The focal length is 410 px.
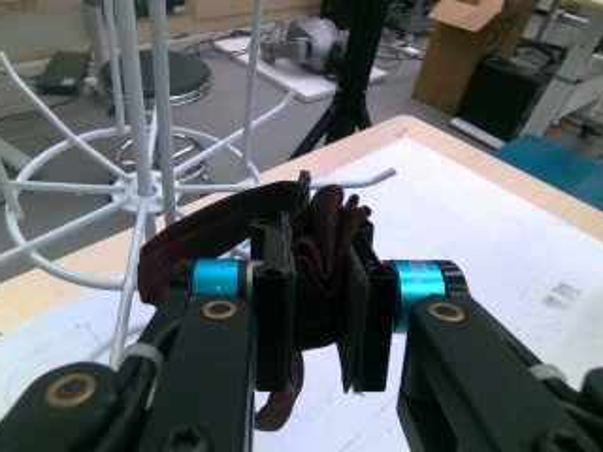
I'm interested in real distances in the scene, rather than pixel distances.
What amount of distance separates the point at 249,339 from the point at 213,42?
2788 millimetres

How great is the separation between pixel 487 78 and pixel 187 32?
1801 mm

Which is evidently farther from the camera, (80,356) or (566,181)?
(566,181)

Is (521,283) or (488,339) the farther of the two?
(521,283)

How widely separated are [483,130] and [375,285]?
2332mm

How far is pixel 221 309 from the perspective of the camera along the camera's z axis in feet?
0.235

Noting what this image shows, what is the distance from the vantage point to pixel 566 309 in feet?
1.462

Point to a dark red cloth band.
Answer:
[311, 255]

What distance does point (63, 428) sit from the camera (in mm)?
47

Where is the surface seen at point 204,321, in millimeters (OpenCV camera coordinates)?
(-16, 16, 67)

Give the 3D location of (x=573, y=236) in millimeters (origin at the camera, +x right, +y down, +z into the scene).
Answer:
(341, 13, 542)

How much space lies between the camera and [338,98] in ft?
4.944

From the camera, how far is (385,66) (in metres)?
2.717

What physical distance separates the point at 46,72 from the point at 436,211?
2063 millimetres

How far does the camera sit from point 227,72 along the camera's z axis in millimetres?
2303

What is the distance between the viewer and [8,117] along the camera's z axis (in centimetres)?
164.9

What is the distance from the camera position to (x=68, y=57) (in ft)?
6.622

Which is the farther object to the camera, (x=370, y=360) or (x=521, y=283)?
(x=521, y=283)
